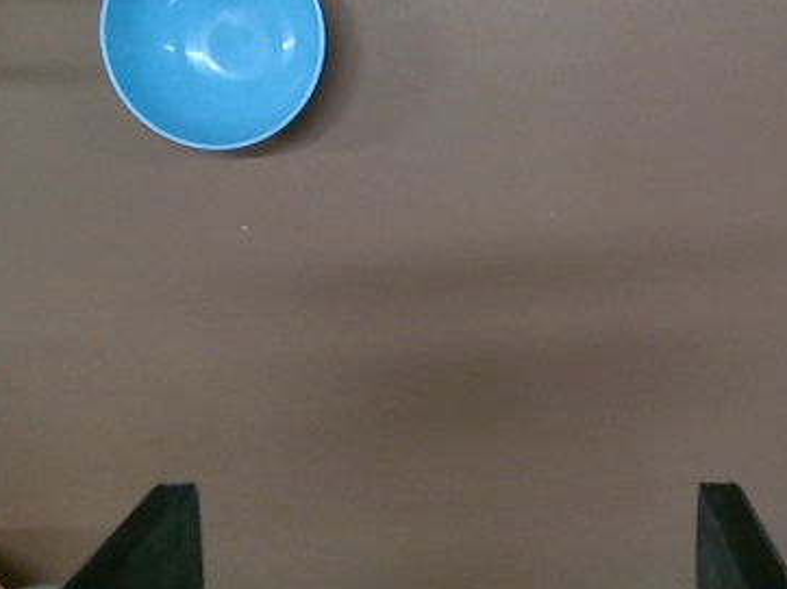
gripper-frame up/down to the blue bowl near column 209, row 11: up 5 in
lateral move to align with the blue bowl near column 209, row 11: left 7 in
